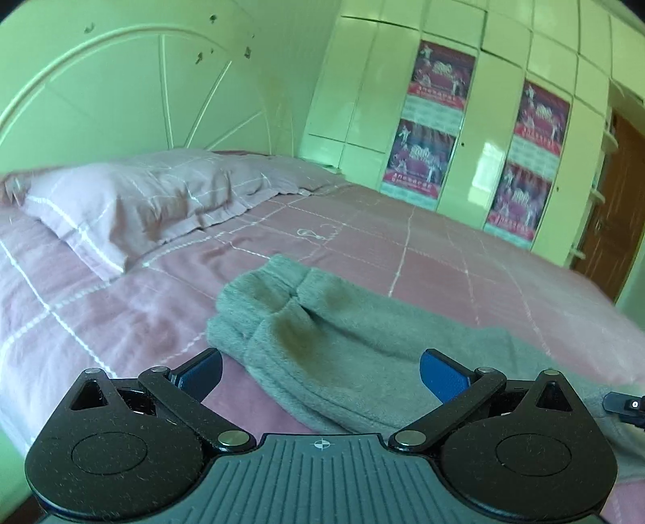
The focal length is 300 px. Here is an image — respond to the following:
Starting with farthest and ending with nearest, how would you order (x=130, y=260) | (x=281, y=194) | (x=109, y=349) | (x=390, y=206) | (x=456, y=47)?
(x=456, y=47)
(x=390, y=206)
(x=281, y=194)
(x=130, y=260)
(x=109, y=349)

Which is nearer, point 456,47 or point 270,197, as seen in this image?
point 270,197

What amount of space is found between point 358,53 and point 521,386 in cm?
202.9

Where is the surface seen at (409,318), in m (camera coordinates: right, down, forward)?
(0.100, 0.043, 0.331)

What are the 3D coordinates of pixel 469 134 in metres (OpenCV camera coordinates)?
(0.902, -0.878, 1.526)

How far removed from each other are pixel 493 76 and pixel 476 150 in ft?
1.702

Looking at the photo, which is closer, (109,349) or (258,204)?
(109,349)

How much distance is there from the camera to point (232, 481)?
4.7 cm

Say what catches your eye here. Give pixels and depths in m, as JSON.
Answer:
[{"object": "bed", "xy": [423, 250], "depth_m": 0.641}, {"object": "pillow", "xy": [133, 202], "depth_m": 0.353}]

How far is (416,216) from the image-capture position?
103.6 cm

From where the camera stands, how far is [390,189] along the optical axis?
5.921 feet

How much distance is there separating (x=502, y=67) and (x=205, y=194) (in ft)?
6.216

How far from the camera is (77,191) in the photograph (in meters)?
0.309

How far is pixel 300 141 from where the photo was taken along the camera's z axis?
5.908 feet

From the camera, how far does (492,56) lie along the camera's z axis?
125.6cm

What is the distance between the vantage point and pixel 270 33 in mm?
957

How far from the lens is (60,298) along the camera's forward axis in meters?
0.216

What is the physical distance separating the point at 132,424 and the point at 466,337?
0.338 m
